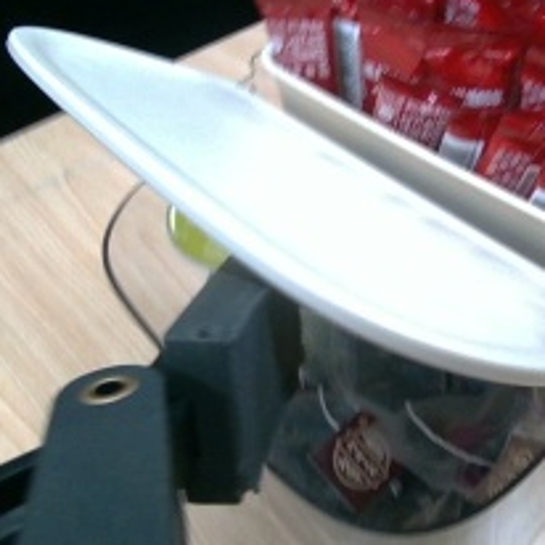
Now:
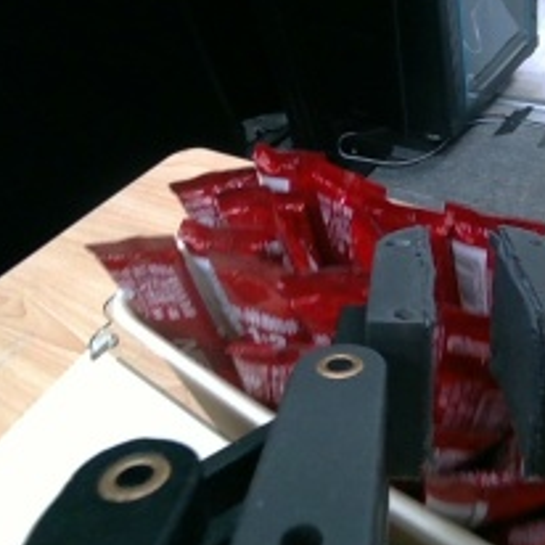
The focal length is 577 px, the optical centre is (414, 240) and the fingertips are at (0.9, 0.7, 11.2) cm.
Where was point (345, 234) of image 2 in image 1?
[469, 25]
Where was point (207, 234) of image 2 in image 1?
[355, 0]
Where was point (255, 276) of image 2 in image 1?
[396, 33]
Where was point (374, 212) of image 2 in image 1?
[502, 5]
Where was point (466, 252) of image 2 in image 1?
out of view
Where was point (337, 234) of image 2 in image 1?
[460, 25]
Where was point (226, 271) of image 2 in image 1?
[369, 29]
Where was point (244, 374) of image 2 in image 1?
[380, 108]
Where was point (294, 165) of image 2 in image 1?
out of view
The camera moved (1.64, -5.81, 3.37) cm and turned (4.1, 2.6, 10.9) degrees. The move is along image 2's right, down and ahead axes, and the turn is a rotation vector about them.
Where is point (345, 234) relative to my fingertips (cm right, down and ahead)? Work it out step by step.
Match in image 1: (469, 25)
Lens distortion: small
Corrected for the turn = (469, 25) rotated by (-4.1, -2.6, -10.9) degrees = (405, 67)
Shift in y = 67 - 234 = -167 px
Pixels from centre = 67 - 240 = -173 px
Depth = (focal length · move down - pixels from centre · move ahead) / shift = (577 · (-5.81) - (-173) · 3.37) / (-167) = (-3352.37 - (-583.01)) / (-167) = -2769.36 / (-167) = 16.6 cm
Right of the camera = (x - centre x) · depth / focal length = (345 - 414) · 16.6 / 577 = -2.0 cm
Down from the camera = (y - centre y) · depth / focal length = (234 - 240) · 16.6 / 577 = -0.2 cm
Offset = (right, down, depth) - fingertips = (-2.0, -0.2, 16.6) - (0.9, 0.7, 11.2) = (-2.9, -0.9, 5.4) cm
Is that point where the fingertips would close? no
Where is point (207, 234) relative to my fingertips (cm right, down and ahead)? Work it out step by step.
Match in image 1: (355, 0)
Lens distortion: small
Corrected for the turn = (355, 0) rotated by (-4.1, -2.6, -10.9) degrees = (291, 63)
Shift in y = 63 - 234 = -171 px
Pixels from centre = 63 - 240 = -177 px
Depth = (focal length · move down - pixels from centre · move ahead) / shift = (577 · (-5.81) - (-177) · 3.37) / (-171) = (-3352.37 - (-596.49)) / (-171) = -2755.88 / (-171) = 16.1 cm
Right of the camera = (x - centre x) · depth / focal length = (207 - 414) · 16.1 / 577 = -5.8 cm
Down from the camera = (y - centre y) · depth / focal length = (234 - 240) · 16.1 / 577 = -0.2 cm
Offset = (right, down, depth) - fingertips = (-5.8, -0.2, 16.1) - (0.9, 0.7, 11.2) = (-6.7, -0.9, 4.9) cm
Is that point where the fingertips would close? no
